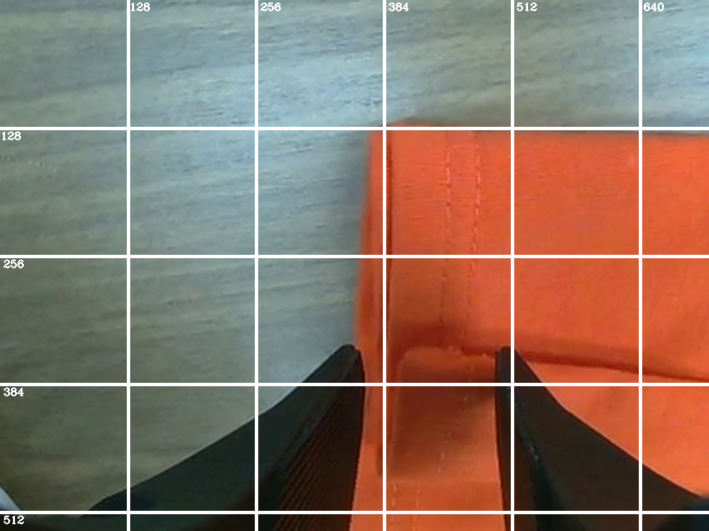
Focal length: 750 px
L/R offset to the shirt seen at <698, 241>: Right: 5.9 centimetres.
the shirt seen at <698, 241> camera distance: 16.3 centimetres.
